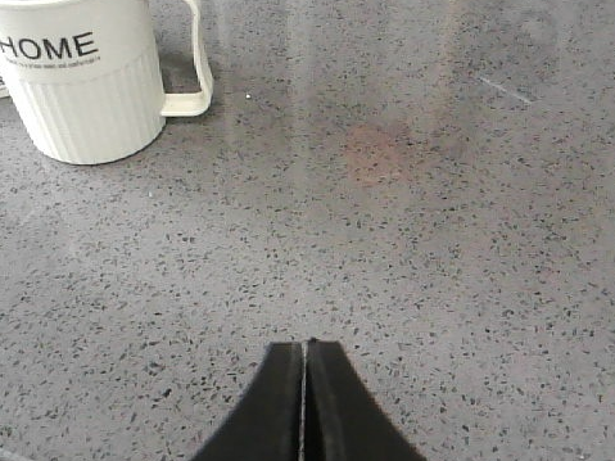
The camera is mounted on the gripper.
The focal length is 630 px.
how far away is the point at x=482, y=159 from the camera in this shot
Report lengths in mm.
Somewhere near 349 mm.

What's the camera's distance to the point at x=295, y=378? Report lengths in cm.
9.6 cm, roughly.

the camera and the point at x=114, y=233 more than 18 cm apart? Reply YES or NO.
YES

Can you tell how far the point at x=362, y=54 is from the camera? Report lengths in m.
The point at x=362, y=54 sits about 0.421 m away.

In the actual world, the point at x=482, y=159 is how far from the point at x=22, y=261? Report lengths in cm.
Estimated: 24.3 cm.

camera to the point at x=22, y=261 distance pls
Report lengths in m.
Its depth is about 0.303 m.

